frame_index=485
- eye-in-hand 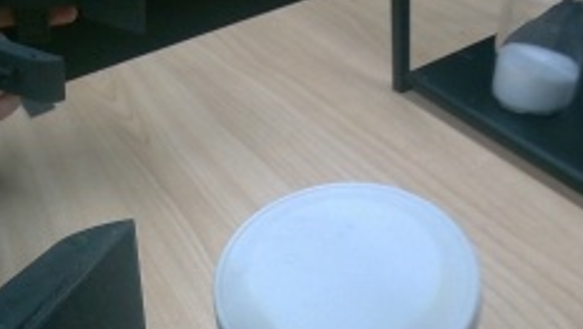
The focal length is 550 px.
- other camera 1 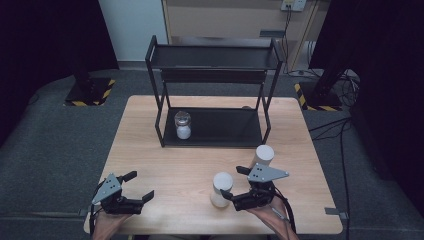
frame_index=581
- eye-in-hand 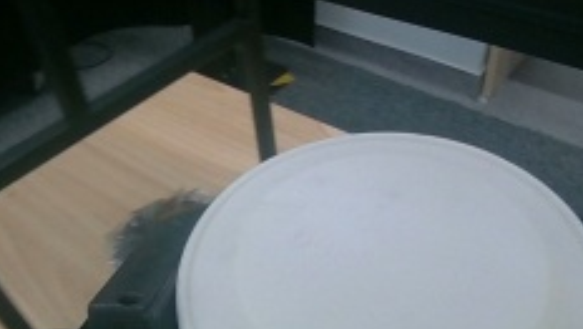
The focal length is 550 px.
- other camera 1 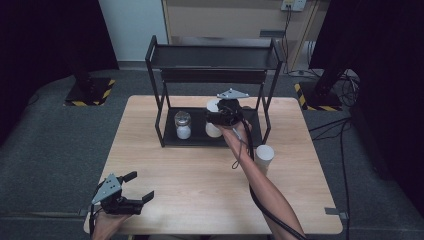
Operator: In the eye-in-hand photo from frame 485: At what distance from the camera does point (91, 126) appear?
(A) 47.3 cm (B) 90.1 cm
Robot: (A)
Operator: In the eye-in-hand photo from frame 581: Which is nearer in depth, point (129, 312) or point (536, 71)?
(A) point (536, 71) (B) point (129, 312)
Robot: (B)
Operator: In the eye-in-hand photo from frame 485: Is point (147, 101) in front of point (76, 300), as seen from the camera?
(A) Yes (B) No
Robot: (B)
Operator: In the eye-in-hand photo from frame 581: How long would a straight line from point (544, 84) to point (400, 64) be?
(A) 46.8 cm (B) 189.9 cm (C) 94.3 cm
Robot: (A)
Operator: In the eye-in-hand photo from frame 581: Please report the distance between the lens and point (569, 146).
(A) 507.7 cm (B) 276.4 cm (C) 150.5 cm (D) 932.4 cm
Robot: (C)
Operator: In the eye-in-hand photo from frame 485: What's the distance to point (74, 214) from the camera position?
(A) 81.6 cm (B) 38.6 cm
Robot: (B)
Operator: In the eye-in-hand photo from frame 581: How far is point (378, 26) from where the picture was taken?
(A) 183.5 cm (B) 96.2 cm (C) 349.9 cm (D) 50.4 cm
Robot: (A)
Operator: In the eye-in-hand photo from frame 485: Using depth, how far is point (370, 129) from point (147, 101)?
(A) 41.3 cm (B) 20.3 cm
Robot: (B)
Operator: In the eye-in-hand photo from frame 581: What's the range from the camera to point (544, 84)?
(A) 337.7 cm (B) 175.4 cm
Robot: (B)
